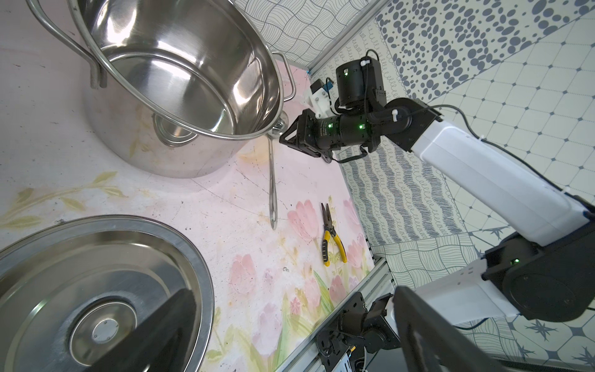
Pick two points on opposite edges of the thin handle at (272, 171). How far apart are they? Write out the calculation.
Real size: about 22.0 cm
Edges: (271, 139), (274, 229)
Size in the image = sqrt((274 - 271)^2 + (229 - 139)^2) = 90 px
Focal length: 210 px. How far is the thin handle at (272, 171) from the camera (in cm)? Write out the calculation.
Depth = focal length * real size / size in the image = 210 * 22.0 / 90 = 51.3 cm
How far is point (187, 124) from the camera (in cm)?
22.9
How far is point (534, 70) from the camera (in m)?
0.461
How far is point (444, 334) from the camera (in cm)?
6.6
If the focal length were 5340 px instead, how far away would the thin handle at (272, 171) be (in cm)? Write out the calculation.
Depth = focal length * real size / size in the image = 5340 * 22.0 / 90 = 1305.3 cm
